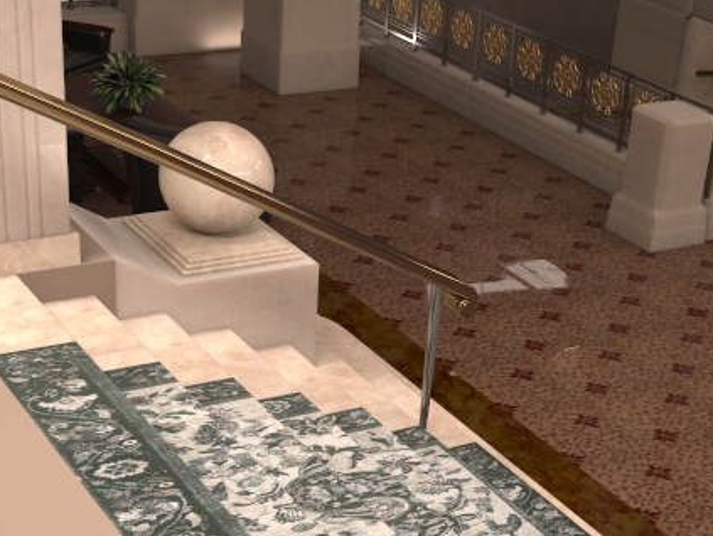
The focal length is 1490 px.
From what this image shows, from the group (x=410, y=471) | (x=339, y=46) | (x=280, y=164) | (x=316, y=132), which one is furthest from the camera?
(x=339, y=46)

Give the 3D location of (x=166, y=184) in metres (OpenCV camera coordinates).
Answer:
(-0.82, -0.35, 6.53)

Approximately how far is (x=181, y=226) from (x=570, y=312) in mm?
2548

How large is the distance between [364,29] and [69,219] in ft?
22.3

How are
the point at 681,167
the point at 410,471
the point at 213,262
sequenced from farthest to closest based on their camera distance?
the point at 681,167, the point at 213,262, the point at 410,471

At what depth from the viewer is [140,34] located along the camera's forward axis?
41.2 ft

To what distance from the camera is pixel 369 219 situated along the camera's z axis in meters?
9.46

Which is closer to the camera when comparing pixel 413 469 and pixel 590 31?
pixel 413 469

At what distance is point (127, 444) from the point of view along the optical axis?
470cm

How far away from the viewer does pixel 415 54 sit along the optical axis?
1223cm

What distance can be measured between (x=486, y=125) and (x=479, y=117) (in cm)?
11

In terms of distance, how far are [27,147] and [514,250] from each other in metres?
4.04

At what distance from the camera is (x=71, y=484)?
4450 mm

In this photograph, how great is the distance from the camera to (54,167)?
5.84 metres

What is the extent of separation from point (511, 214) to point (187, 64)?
387cm

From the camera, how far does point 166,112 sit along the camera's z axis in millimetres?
9759

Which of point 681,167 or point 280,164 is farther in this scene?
point 280,164

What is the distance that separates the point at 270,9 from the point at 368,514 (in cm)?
749

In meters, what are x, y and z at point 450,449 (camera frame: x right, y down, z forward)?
(0.41, 0.79, 6.47)

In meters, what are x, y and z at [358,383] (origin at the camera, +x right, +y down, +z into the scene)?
(0.01, 0.52, 6.67)

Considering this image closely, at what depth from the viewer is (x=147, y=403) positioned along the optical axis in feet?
17.2

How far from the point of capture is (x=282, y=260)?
21.6 feet

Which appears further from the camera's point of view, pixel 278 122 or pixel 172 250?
pixel 278 122
